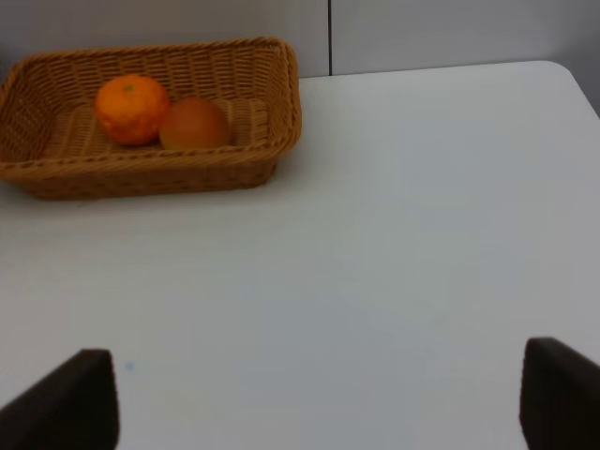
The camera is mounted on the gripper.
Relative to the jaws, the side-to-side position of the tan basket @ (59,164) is 209 mm left.
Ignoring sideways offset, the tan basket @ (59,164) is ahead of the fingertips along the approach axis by 376 mm.
